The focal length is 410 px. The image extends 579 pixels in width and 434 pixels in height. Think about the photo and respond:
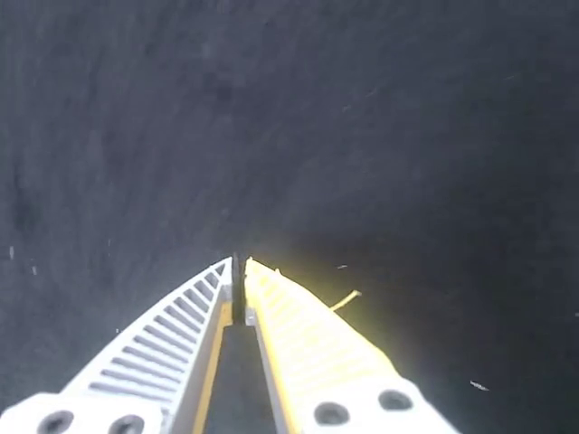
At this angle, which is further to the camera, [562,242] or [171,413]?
[562,242]

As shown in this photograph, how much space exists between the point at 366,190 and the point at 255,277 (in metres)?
0.06

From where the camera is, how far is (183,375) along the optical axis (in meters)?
0.08

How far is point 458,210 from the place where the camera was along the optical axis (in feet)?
0.52

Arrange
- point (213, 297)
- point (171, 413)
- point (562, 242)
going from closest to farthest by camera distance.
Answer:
point (171, 413), point (213, 297), point (562, 242)

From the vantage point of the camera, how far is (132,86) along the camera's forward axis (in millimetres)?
161

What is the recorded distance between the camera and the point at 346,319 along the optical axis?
159 mm

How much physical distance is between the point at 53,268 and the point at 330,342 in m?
0.12

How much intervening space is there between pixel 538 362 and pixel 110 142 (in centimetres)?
18.5

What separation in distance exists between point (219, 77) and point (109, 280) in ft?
0.30

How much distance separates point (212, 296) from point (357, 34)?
0.371ft

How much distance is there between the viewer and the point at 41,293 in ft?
0.54

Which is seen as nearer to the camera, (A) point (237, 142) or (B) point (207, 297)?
(B) point (207, 297)

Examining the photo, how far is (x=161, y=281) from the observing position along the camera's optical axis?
0.16 m

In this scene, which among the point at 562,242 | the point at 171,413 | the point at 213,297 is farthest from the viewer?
the point at 562,242

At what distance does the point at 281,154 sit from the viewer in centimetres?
15.9

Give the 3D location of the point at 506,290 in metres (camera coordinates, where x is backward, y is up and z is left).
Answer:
(-0.156, -0.030, -0.086)

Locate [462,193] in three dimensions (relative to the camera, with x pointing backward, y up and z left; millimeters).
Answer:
(-157, 7, -70)

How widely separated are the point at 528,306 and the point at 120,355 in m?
0.14

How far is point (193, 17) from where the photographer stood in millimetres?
160

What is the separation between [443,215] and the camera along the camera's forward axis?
0.515 ft

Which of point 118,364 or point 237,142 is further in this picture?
point 237,142

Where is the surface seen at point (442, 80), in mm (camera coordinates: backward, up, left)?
(-157, 50, -62)
